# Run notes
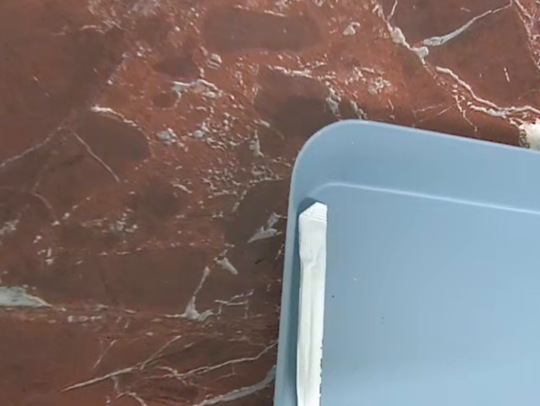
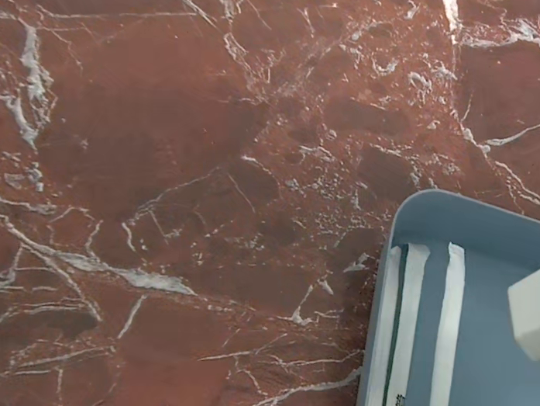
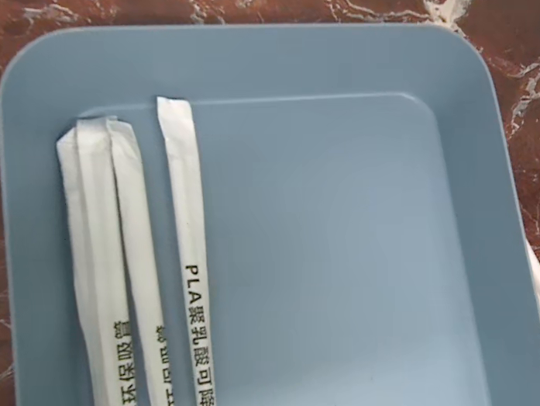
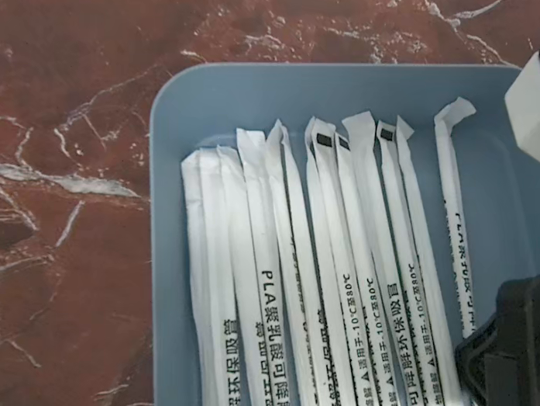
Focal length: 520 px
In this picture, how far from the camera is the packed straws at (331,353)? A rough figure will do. 0.22 m
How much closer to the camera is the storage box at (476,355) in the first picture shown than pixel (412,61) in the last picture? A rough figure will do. 0.07 m
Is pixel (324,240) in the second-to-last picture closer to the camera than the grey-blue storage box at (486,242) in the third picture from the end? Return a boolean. true
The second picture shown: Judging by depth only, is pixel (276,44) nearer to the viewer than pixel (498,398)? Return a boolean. false
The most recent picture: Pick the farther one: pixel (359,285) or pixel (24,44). pixel (24,44)
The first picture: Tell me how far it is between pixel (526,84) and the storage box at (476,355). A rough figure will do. 0.13 m
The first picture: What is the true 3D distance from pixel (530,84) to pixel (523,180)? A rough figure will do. 0.06 m
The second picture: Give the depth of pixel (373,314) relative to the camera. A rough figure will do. 0.26 m
